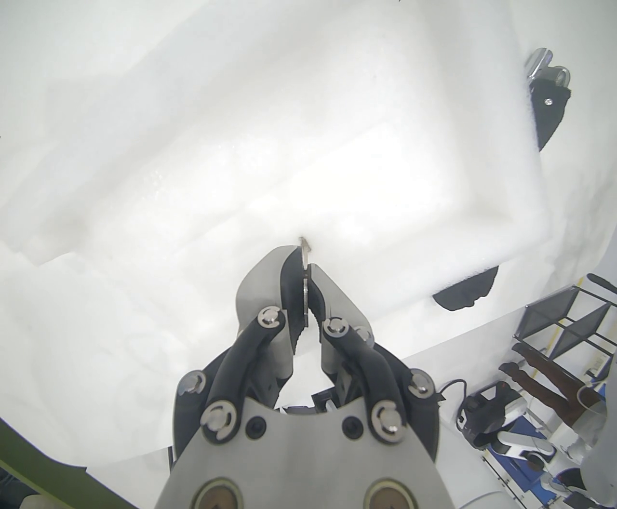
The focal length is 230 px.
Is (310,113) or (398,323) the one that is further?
(398,323)

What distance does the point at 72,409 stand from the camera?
7.78 inches

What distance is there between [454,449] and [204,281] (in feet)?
1.656

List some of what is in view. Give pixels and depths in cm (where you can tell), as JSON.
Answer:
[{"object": "key", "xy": [304, 287]}, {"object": "white foam block", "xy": [385, 169], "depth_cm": 19.6}]

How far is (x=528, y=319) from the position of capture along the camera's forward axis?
1.863 m

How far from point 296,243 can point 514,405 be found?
10.105 ft

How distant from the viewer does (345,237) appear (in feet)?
0.677

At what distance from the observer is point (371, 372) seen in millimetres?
70

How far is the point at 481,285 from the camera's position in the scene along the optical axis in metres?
0.269

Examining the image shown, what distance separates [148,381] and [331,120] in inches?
10.88

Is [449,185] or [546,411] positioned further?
[546,411]

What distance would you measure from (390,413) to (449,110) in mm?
242

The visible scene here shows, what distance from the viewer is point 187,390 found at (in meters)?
0.071

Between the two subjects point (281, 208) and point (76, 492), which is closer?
point (281, 208)

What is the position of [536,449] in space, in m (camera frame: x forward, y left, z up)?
(1.882, -2.189, -1.756)

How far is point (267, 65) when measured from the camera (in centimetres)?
14.8

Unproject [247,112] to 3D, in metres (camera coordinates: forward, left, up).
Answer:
(0.155, 0.039, 0.104)

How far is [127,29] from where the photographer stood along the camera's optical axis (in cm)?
11.9
